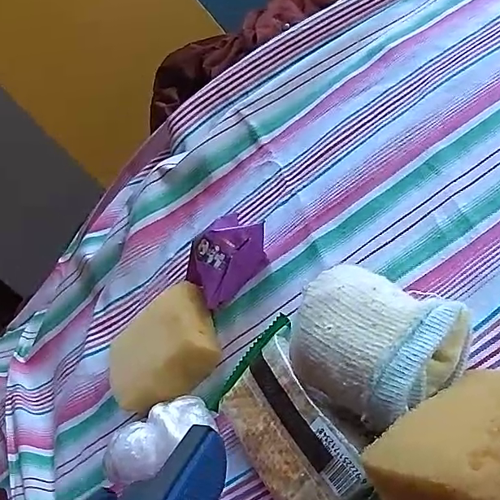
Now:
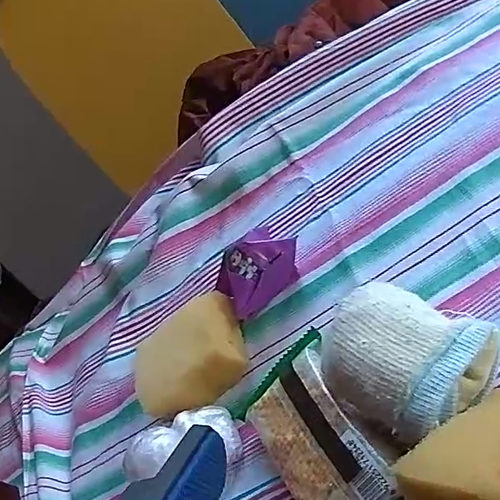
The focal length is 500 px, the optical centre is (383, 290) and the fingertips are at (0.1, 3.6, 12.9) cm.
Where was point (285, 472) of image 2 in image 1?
[258, 463]
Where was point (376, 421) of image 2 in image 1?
[344, 408]
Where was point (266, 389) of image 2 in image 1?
[237, 379]
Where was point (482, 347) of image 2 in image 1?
[451, 328]
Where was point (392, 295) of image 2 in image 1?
[358, 278]
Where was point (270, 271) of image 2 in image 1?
[238, 258]
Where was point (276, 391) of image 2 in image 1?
[247, 380]
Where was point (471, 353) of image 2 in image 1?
[439, 335]
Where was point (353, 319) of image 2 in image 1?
[318, 304]
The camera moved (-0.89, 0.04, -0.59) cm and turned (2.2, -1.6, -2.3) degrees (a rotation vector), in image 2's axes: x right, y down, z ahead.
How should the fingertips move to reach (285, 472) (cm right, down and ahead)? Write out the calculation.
In image 1: (258, 463)
Lens distortion: too large to triangulate
Depth ≈ 21.3 cm
Right of the camera ≈ -4.4 cm
Down from the camera ≈ 8.2 cm
From the fingertips = (right, down, depth) − fingertips = (-4.4, 8.2, 21.3) − (0.1, 3.6, 12.9) = (-4.5, 4.6, 8.4) cm
Would closing now pinch that exact spot? no
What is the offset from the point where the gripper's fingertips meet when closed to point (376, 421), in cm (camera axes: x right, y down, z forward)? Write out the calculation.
In image 1: (344, 408)
Lens distortion: small
Corrected for the turn = (344, 408) rotated by (-2.2, 1.6, 2.3) degrees = (353, 427)
Shift in x = 353 − 376 = -23 px
Pixels from centre = 353 − 383 = -30 px
Depth = (focal length × move right − pixels from centre × move ahead) ÷ shift = (500 × (-0.89) − (-30) × (-0.59)) ÷ (-23) = (-445 − 17.7) ÷ (-23) = -462.7 ÷ (-23) = 20.1 cm
Right of the camera = (x − centre x) × depth ÷ focal length = (376 − 383) × 20.1 ÷ 500 = -0.3 cm
Down from the camera = (y − centre y) × depth ÷ focal length = (421 − 290) × 20.1 ÷ 500 = 5.3 cm
From the fingertips = (right, down, depth) − fingertips = (-0.3, 5.3, 20.1) − (0.1, 3.6, 12.9) = (-0.4, 1.7, 7.2) cm
Would closing now pinch that exact spot? no
